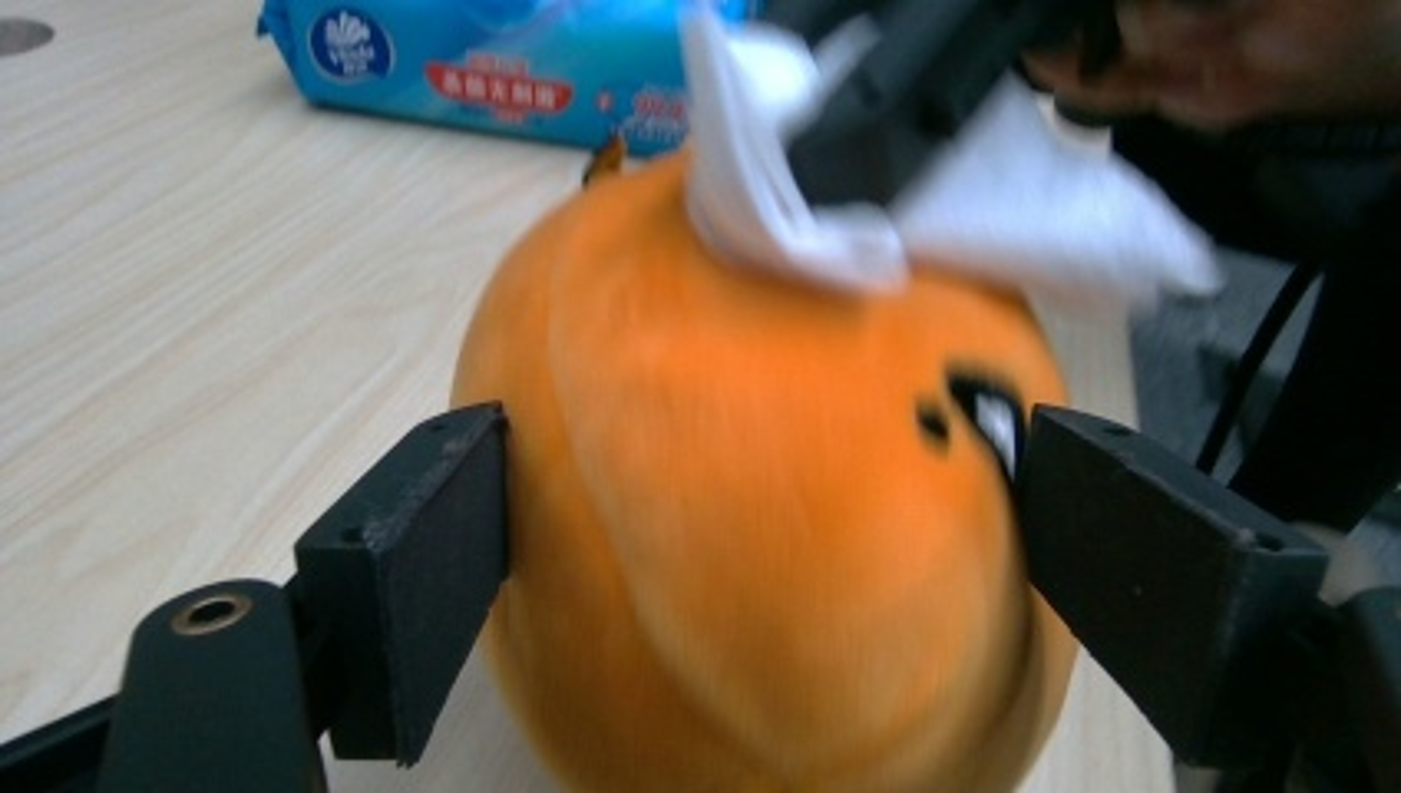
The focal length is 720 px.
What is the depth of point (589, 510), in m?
0.094
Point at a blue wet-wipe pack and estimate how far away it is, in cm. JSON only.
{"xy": [546, 71], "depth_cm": 29.0}
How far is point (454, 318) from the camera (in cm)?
23.5
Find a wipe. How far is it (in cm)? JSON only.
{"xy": [1022, 209], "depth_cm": 10.6}
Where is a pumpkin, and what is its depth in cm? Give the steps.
Pixel: (771, 626)
Edges: (510, 484), (1002, 465)
Apparent span = sqrt((1002 - 510)**2 + (484 - 465)**2) = 492 px
Actual span ~ 6.1 cm
Distance from the camera = focal length * actual span / apparent span = 720 * 6.1 / 492 = 8.9 cm
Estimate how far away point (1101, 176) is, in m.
0.109
